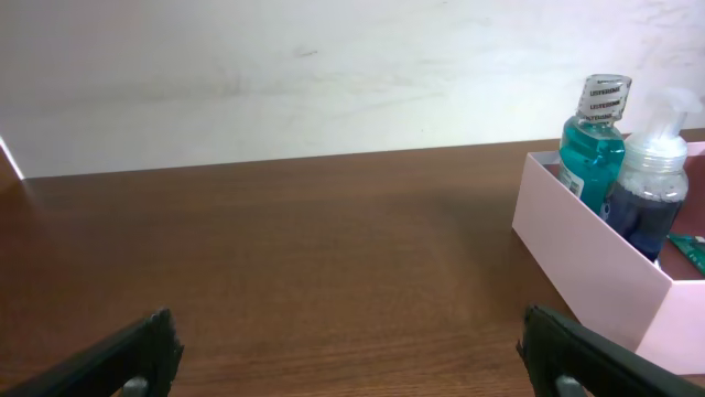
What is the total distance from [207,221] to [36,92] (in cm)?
37.6

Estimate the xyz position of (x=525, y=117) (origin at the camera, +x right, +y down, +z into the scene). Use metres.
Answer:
(0.296, -0.141, 0.612)

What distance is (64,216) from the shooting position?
1.628 ft

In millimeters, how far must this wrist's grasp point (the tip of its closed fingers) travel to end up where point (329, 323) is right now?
227

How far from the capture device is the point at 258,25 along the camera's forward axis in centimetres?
52.3

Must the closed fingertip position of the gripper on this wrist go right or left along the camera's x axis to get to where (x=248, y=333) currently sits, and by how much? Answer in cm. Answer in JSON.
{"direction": "left", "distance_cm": 8.9}

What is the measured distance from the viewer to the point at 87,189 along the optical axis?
0.570 meters

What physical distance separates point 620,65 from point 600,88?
0.396 meters

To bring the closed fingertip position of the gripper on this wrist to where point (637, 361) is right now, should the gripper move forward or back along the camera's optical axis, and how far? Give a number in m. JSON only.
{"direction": "back", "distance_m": 0.031}

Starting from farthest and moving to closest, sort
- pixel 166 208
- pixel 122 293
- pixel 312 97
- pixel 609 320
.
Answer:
1. pixel 312 97
2. pixel 166 208
3. pixel 122 293
4. pixel 609 320

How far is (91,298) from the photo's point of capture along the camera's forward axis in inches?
13.86

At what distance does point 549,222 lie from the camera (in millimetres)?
332

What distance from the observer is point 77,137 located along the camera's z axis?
23.36 inches

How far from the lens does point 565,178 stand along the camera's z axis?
31.9cm

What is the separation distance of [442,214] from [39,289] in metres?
0.450

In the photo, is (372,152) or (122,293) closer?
(122,293)

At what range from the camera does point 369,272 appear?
1.184 ft

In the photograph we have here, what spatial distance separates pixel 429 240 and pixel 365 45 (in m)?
0.323

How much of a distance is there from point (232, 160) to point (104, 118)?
0.212m

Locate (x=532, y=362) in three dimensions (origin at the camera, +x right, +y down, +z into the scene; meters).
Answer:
(0.046, 0.041, 0.090)

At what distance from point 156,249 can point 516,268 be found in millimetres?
396

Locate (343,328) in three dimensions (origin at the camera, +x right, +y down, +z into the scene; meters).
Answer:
(-0.009, 0.109, 0.304)

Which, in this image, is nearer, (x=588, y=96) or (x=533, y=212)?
(x=588, y=96)

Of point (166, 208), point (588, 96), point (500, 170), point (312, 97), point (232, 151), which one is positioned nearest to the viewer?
point (588, 96)

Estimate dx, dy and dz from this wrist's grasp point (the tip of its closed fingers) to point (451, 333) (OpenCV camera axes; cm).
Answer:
(8.1, 7.6, 19.7)

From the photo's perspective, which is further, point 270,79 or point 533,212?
point 270,79

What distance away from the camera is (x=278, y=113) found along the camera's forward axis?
0.591 metres
